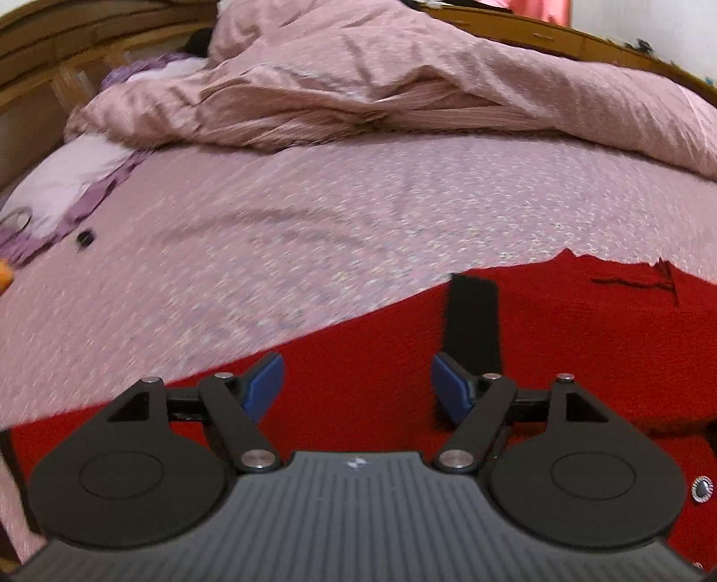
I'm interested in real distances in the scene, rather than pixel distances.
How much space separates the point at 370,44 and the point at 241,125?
0.279 meters

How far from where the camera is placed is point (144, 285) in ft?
0.941

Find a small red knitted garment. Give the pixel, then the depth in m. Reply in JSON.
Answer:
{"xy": [368, 341], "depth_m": 0.218}

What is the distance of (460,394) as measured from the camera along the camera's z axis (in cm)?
10.4

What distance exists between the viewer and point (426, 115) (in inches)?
19.25

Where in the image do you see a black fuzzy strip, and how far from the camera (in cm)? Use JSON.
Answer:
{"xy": [473, 322], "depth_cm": 21.1}

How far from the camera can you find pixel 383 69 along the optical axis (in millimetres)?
466

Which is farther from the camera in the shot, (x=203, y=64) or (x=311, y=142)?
(x=203, y=64)

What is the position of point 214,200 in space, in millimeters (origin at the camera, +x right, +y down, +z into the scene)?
(-187, -106, 399)

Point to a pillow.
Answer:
[68,180]

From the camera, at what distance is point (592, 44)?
1371mm

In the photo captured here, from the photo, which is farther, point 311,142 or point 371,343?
point 311,142

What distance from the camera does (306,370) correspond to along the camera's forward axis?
8.00 inches

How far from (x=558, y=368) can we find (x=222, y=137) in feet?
1.913

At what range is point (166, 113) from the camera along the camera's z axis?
0.538 meters

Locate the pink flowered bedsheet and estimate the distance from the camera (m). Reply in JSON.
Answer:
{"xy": [268, 233], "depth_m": 0.333}

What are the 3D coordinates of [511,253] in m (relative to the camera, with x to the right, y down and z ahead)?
(0.146, -0.028, 0.296)

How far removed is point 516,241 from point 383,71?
35.8cm

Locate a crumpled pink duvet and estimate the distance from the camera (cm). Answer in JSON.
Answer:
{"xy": [402, 86], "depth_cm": 45.6}

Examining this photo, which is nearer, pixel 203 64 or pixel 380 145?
pixel 380 145

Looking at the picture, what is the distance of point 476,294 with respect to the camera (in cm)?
22.6

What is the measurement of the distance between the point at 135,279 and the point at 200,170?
260 millimetres
